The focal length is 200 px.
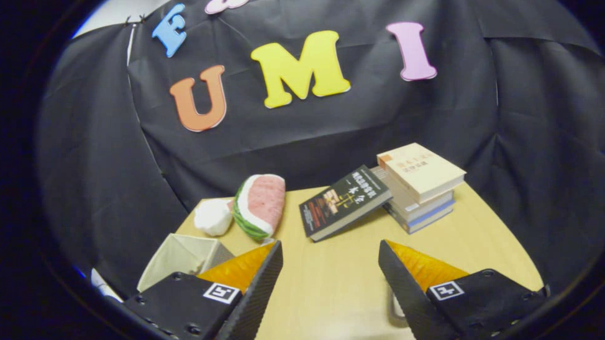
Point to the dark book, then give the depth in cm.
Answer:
(343,201), 54.0 cm

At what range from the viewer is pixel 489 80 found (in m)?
0.51

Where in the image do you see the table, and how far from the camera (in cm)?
(330, 301), 33.5 cm

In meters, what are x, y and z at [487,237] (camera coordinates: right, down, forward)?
(0.442, 0.214, 0.304)

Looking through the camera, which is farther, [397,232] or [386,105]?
[386,105]

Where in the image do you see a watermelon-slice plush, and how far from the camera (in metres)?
(259, 205), 0.588 metres

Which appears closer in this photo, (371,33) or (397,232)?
(397,232)

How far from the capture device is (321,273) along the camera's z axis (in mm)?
416

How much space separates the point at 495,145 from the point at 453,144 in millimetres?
260

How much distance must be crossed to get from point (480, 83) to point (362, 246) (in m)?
0.92

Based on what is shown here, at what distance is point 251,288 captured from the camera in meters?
0.09

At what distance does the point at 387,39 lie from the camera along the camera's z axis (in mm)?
557

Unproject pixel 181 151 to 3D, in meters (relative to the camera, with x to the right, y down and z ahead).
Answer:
(-0.663, -0.095, 0.929)

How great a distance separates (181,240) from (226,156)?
0.56 meters

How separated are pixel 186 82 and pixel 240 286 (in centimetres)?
103.8

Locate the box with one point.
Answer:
(184,259)

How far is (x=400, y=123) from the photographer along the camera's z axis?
2.348 ft

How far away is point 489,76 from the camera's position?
49.7cm

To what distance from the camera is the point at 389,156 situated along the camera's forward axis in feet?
1.97

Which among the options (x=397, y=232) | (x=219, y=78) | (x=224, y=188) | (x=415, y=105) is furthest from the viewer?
(x=224, y=188)

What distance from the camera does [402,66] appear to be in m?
0.60
